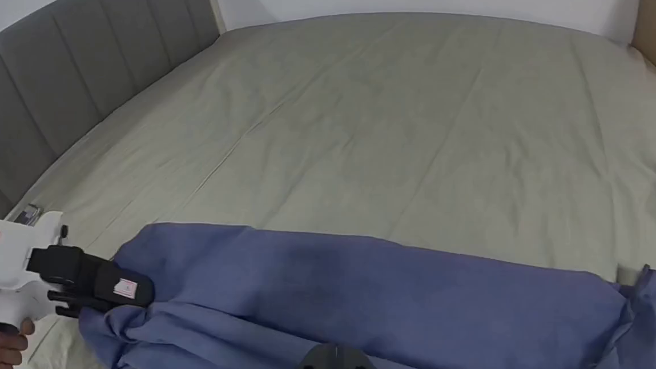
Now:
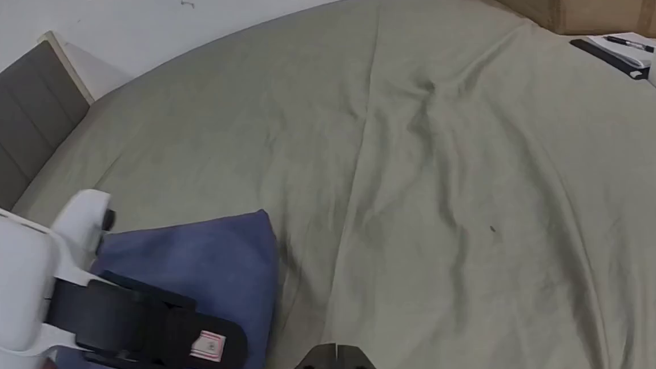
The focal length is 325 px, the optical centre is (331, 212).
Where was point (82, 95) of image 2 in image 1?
[215, 20]
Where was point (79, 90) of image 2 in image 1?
[213, 14]
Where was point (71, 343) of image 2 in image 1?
moved
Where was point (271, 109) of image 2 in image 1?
[500, 124]
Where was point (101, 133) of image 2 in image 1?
[245, 67]
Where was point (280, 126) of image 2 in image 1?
[520, 151]
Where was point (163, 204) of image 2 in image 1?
[376, 192]
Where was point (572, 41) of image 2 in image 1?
out of view
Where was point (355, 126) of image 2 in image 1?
[603, 187]
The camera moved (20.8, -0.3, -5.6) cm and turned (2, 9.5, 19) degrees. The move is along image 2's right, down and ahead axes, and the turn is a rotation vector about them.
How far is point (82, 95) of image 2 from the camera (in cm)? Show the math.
Same point in image 1: (215, 20)
Lens distortion: too large to triangulate
Estimated depth ≈ 101.5 cm
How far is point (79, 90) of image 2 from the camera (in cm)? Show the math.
Same point in image 1: (213, 14)
Lens distortion: too large to triangulate
Estimated depth ≈ 100.1 cm
